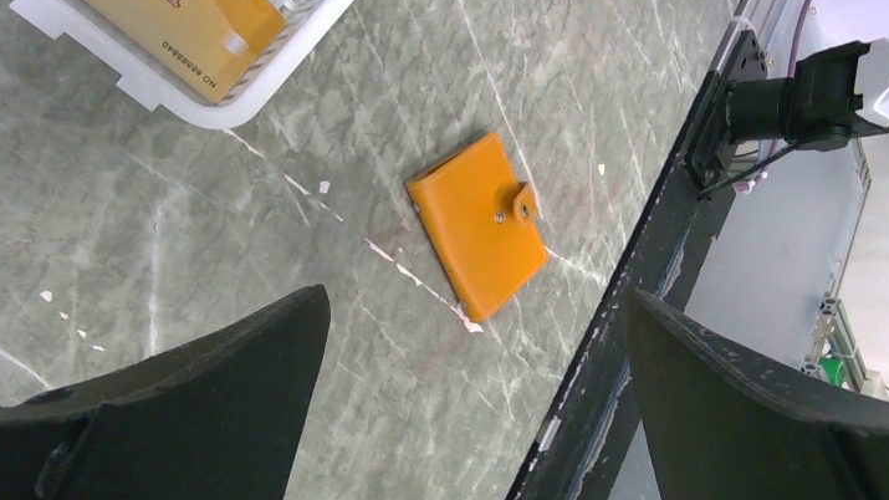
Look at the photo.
**Give me the depth of the white slotted basket located at column 49, row 5. (in inches) Round it. Format: JSON**
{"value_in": 7}

**is the gripper right of the white slotted basket located at column 49, row 5
Format: JSON**
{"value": true}

